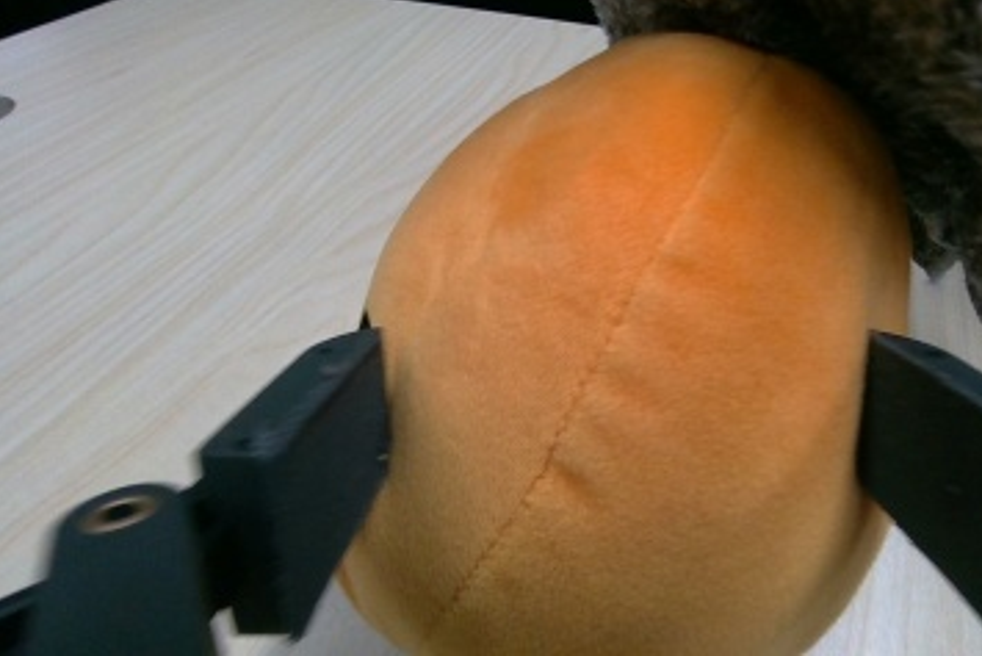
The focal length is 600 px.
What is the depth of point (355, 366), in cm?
7.6
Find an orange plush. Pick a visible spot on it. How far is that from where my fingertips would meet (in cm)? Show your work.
Where the fingertips would meet: pixel (619, 358), depth ~ 11.2 cm
Orange plush: pixel (640, 278), depth ~ 7.2 cm
Ahead = object depth - fingertip depth = 7.2 - 11.2 = -4.0 cm
Right of the fingertips ~ -0.1 cm
Down from the fingertips ~ -1.2 cm
Total distance = sqrt(ahead**2 + right**2 + down**2) = sqrt((-4.0)**2 + (-0.1)**2 + (-1.2)**2) = 4.2 cm
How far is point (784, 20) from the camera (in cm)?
10.7
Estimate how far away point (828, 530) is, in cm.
8.0
